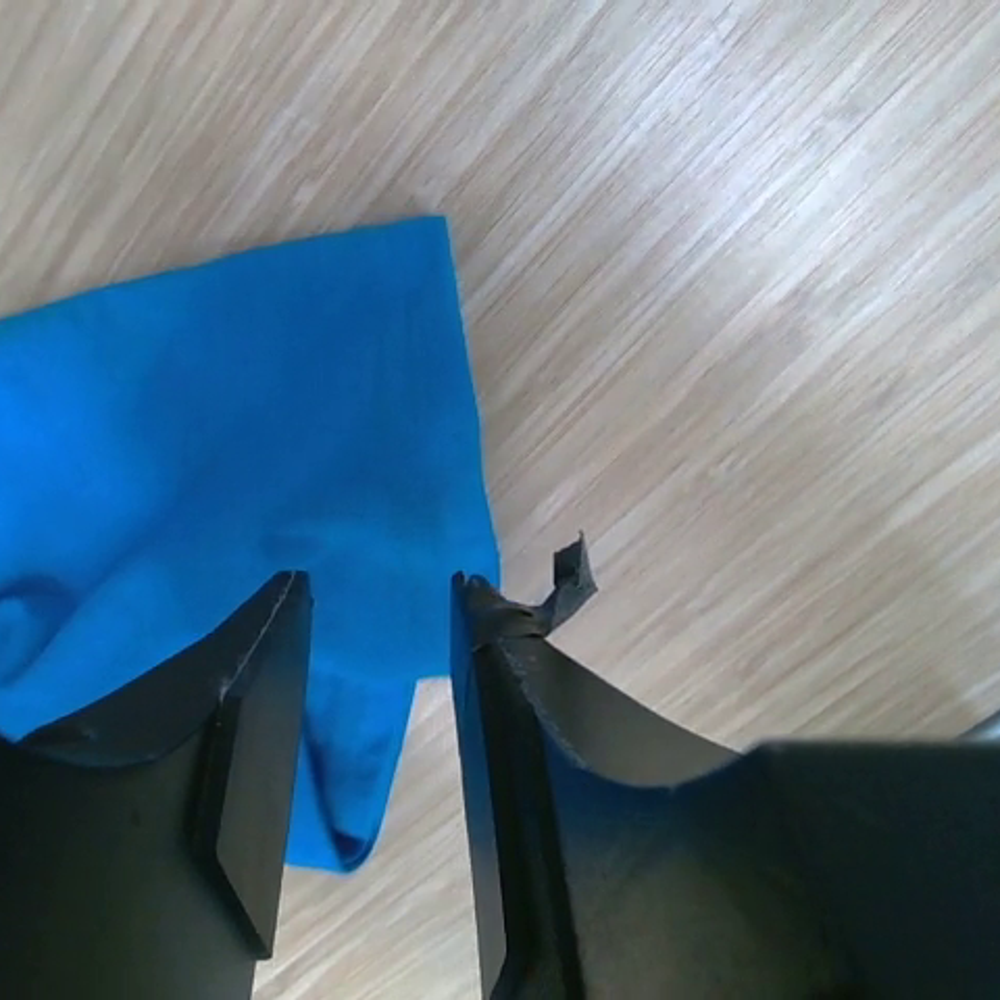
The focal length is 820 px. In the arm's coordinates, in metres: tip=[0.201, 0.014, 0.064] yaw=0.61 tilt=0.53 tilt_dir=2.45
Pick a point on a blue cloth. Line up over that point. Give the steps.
Blue cloth: at (3, 515)
Going straight down, the gripper lands at: (409, 511)
Gap right in the image ~ -0.094 m
Gap up in the image ~ -0.002 m
Image right, in the arm's axes = (cos(yaw), sin(yaw)) = (cos(0.61), sin(0.61)) = (0.820, 0.573)
Image up, in the arm's axes = (-sin(yaw), cos(yaw)) = (-0.573, 0.820)
Move = gap right * image right + gap up * image up = -0.094 * (0.820, 0.573) + (-0.002) * (-0.573, 0.820) = (-0.076, -0.056) m
Goal = tip + move = (0.201, 0.014) + (-0.076, -0.056) = (0.125, -0.042) m
Length of the move = sqrt((-0.076)**2 + (-0.056)**2) = 0.094 m
Lined up before the move (within 0.02 m)? 0.094 >= 0.02, so no
